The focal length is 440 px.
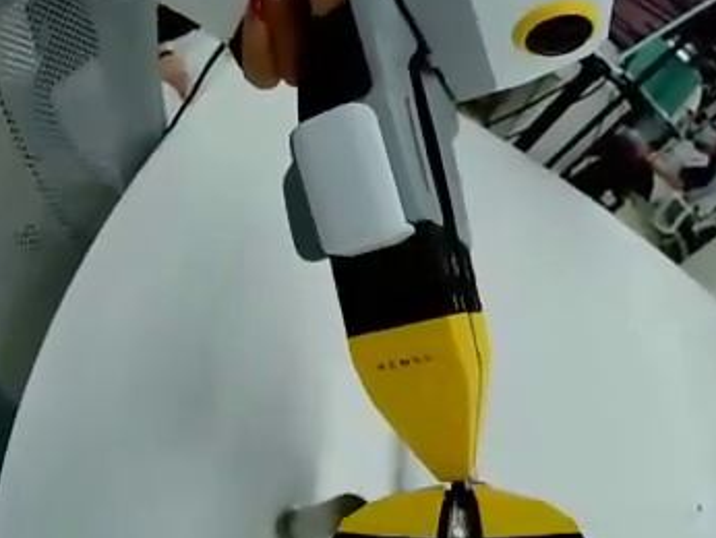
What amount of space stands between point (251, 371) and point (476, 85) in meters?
0.177

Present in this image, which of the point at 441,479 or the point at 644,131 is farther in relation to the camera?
the point at 644,131

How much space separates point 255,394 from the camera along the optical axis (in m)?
0.222

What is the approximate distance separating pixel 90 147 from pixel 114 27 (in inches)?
3.08

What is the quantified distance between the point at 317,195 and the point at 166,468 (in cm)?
15.9

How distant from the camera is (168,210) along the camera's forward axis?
10.39 inches

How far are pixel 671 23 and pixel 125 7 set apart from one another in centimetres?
63.6

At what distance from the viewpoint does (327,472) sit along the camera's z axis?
0.212 m

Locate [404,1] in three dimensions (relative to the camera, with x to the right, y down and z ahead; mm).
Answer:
(9, -70, 100)

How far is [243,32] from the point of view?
0.440ft

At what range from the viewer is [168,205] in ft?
0.873

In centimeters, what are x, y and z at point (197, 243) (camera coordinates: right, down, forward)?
(-10.0, -1.7, 26.0)

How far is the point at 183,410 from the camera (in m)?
0.199

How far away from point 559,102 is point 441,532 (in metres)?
0.858

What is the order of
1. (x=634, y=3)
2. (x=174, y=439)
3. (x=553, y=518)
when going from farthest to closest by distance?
(x=634, y=3), (x=174, y=439), (x=553, y=518)

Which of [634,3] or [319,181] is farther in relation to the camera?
[634,3]

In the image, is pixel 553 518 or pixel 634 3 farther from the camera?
pixel 634 3

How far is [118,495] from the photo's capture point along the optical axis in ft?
0.523

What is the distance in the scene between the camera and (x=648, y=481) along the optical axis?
1.012 feet

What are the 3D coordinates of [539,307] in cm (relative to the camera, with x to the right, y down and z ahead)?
(16.7, 3.5, 38.3)

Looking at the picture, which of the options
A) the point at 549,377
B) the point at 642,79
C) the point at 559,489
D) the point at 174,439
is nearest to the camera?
the point at 174,439

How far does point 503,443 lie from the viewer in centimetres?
27.1

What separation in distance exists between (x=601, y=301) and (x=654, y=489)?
225 millimetres
